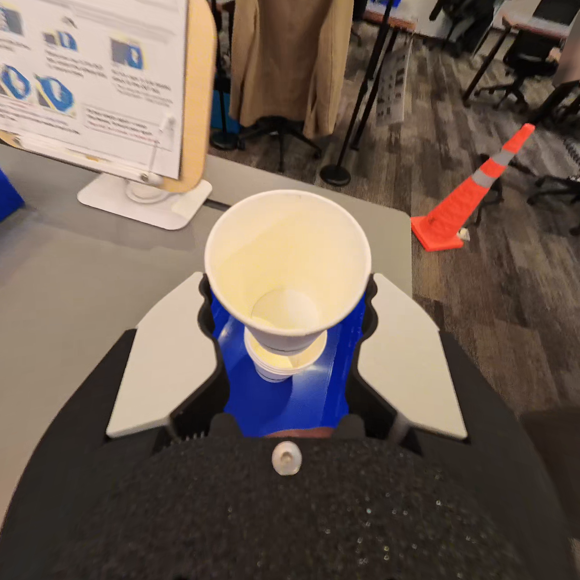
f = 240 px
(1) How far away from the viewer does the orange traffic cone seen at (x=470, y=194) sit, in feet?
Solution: Its depth is about 4.5 feet.
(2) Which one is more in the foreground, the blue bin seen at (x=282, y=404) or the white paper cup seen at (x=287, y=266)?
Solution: The white paper cup.
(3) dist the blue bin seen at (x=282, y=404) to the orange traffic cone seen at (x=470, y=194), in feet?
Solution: I'd say 5.3 feet.
